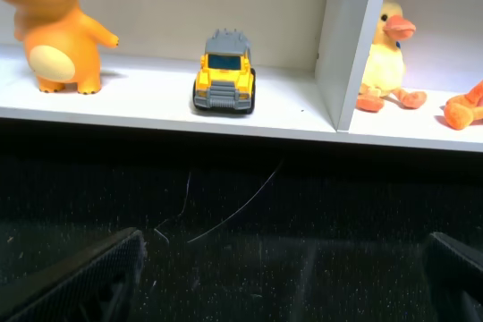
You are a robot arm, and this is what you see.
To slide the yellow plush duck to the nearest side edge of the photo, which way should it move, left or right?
right
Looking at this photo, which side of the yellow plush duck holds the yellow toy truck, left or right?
left
